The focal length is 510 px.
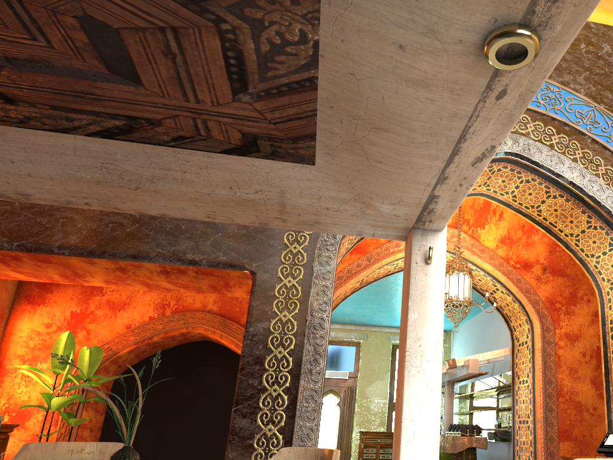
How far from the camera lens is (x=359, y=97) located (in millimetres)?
2051

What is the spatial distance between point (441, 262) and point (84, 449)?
2495mm

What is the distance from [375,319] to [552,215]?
9314 mm

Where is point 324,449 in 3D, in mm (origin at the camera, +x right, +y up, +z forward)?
(127, -1371, 3175)

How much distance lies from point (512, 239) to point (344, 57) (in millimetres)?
7555

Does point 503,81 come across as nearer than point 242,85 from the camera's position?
Yes

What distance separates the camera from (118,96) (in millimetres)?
2387

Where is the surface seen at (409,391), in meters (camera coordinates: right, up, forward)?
(0.56, -0.89, 2.72)

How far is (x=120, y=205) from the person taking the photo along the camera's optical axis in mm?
3259

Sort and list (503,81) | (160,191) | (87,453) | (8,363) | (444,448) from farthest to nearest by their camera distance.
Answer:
(444,448) → (8,363) → (87,453) → (160,191) → (503,81)

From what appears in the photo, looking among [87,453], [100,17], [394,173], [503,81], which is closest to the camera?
[503,81]

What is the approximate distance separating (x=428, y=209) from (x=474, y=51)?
1.26 metres

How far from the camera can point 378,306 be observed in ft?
44.1

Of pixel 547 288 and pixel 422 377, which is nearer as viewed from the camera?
pixel 422 377

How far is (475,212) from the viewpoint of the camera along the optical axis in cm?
850

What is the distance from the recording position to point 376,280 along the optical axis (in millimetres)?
9508

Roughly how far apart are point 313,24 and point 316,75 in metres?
0.26

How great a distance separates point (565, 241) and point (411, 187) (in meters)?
4.77

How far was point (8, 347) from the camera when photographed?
816cm

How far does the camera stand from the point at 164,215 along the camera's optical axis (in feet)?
10.9

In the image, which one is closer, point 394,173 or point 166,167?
point 394,173

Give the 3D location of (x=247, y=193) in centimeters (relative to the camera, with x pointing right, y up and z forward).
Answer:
(-30, 19, 293)

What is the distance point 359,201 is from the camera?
2.87m
